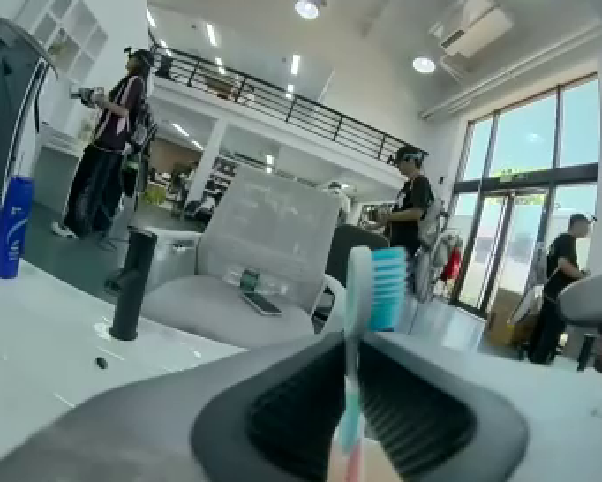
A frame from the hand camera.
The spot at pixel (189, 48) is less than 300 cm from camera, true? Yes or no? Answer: no
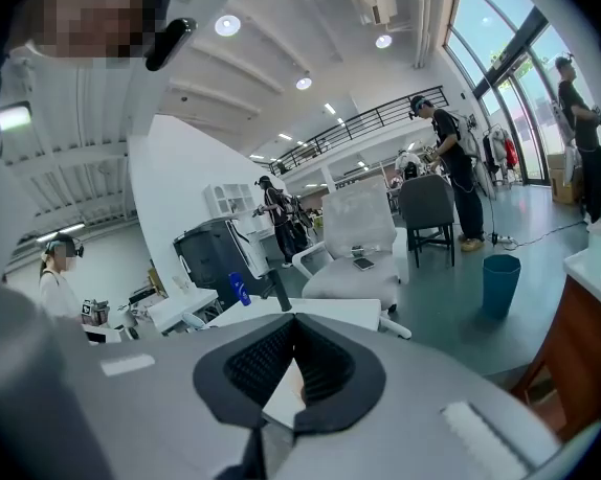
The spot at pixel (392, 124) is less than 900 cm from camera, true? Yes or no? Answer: yes
